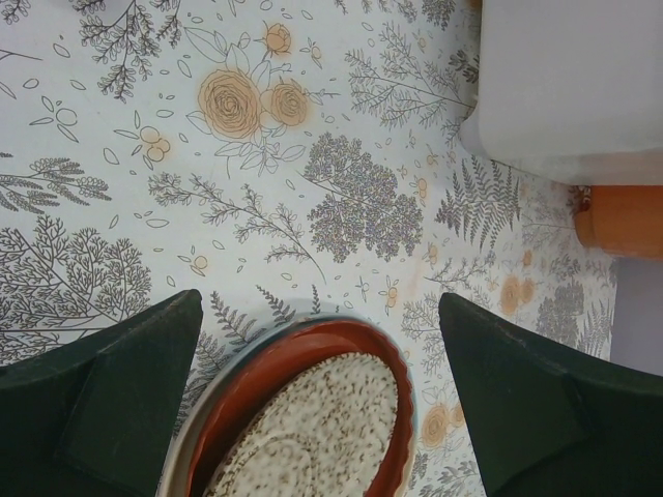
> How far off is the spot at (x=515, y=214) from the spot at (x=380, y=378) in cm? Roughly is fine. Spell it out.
twenty-six centimetres
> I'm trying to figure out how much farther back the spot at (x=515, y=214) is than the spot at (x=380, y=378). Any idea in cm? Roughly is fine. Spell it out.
fifteen centimetres
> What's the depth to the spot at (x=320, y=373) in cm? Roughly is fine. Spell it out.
twenty-six centimetres
